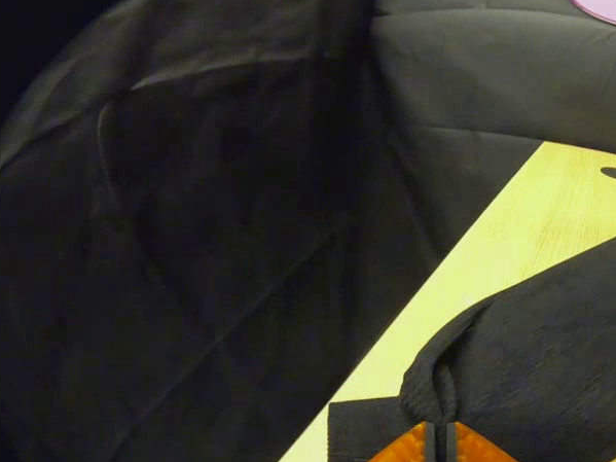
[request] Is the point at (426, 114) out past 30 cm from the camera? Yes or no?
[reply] Yes.
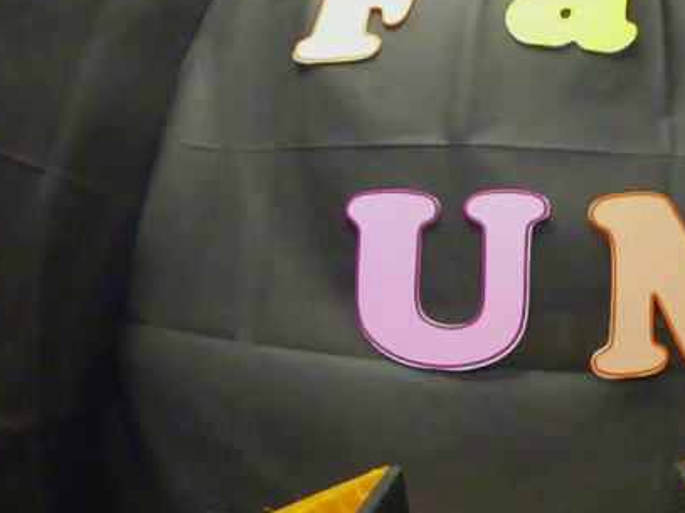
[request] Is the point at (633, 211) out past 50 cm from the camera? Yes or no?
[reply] Yes.
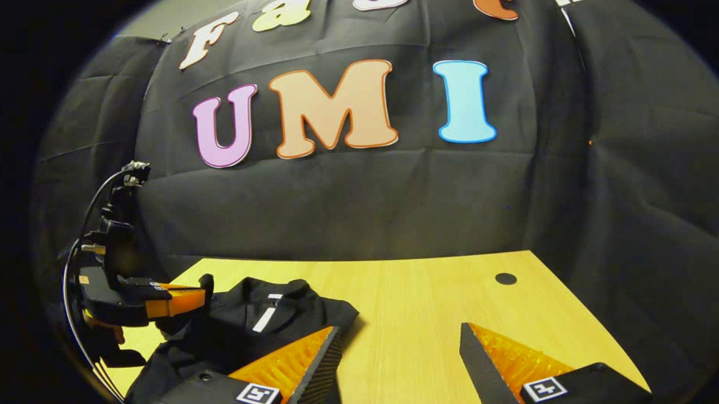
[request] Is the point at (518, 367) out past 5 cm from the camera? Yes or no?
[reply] Yes.
